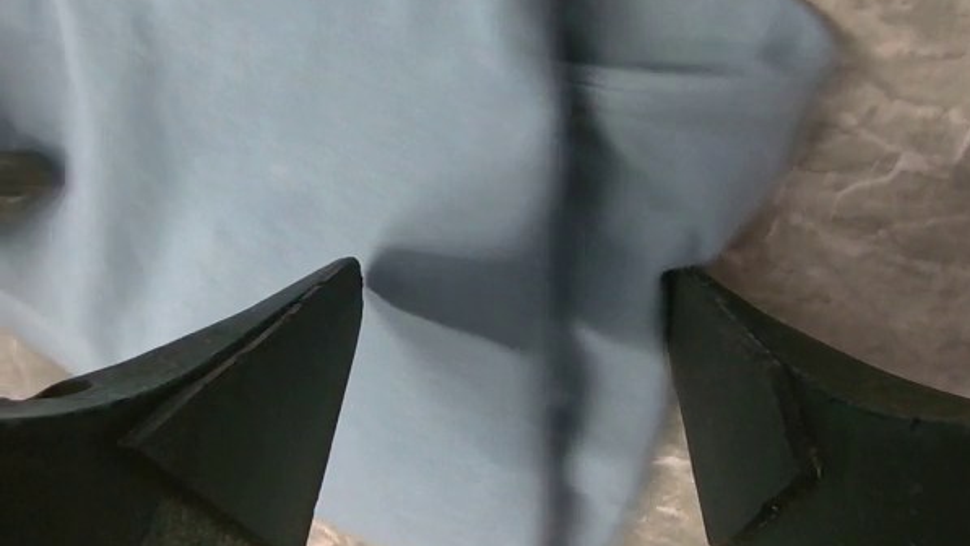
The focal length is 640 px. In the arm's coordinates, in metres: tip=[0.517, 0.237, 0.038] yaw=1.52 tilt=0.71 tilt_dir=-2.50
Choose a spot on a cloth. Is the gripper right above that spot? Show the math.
Cloth: at (413, 41)
Where the gripper would land: (510, 272)
Gap right in the image ≈ -0.021 m
Gap up in the image ≈ 0.052 m
Image right, in the arm's axes = (cos(yaw), sin(yaw)) = (cos(1.52), sin(1.52)) = (0.051, 0.999)
Image up, in the arm's axes = (-sin(yaw), cos(yaw)) = (-0.999, 0.051)
Move = gap right · image right + gap up · image up = -0.021 · (0.051, 0.999) + 0.052 · (-0.999, 0.051) = (-0.053, -0.018) m
Goal = tip + move = (0.517, 0.237) + (-0.053, -0.018) = (0.464, 0.219) m
Distance to move = √((-0.053)² + (-0.018)²) = 0.056 m
Lined up (within 0.02 m)? 0.056 ≥ 0.02, so no
